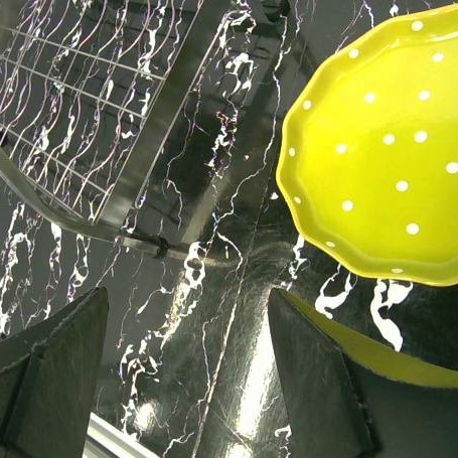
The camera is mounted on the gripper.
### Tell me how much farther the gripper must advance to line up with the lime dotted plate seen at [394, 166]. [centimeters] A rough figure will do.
The forward distance from the fingertips along the tool axis to the lime dotted plate seen at [394, 166] is 14cm.

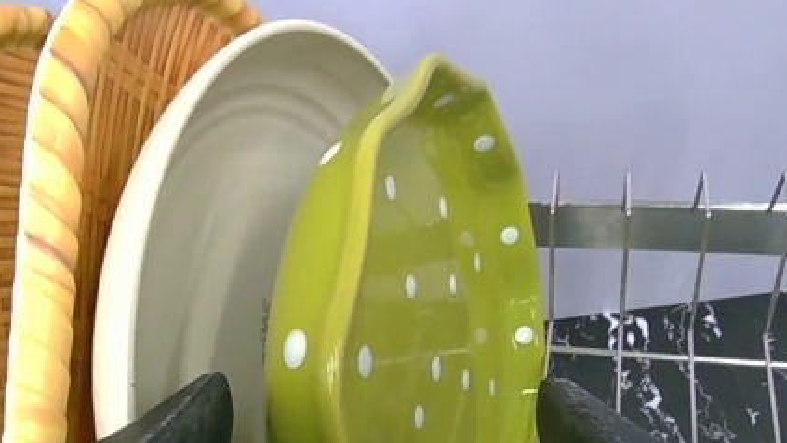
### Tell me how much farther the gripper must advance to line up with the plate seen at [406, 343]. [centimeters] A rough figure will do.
The forward distance from the fingertips along the tool axis to the plate seen at [406, 343] is 4cm.

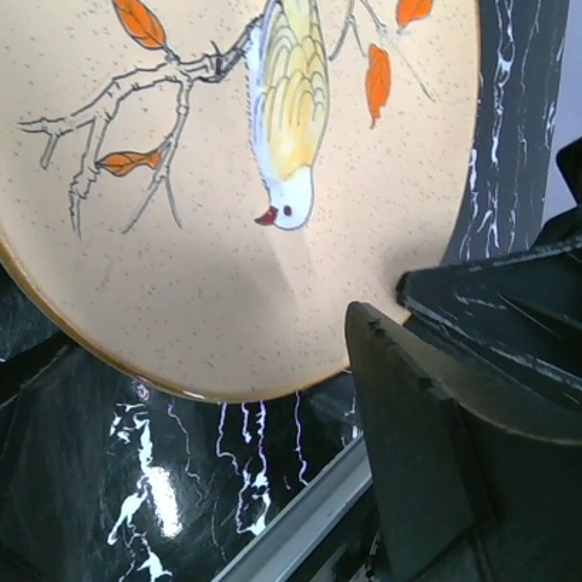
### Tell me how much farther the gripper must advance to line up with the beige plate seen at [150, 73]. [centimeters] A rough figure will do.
The forward distance from the fingertips along the tool axis to the beige plate seen at [150, 73] is 2cm.

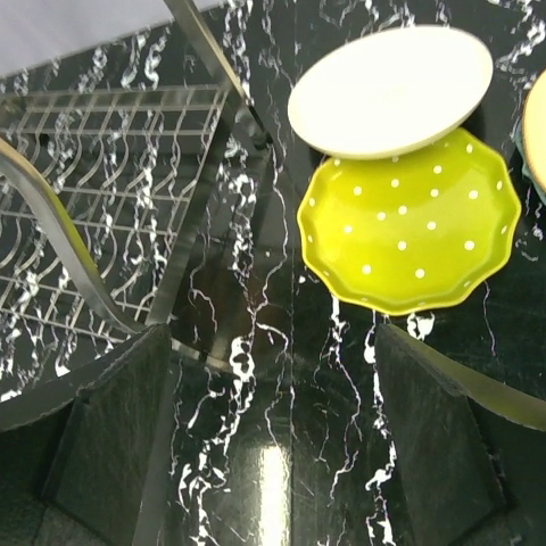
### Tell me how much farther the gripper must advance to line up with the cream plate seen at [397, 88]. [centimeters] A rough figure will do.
The forward distance from the fingertips along the tool axis to the cream plate seen at [397, 88] is 38cm.

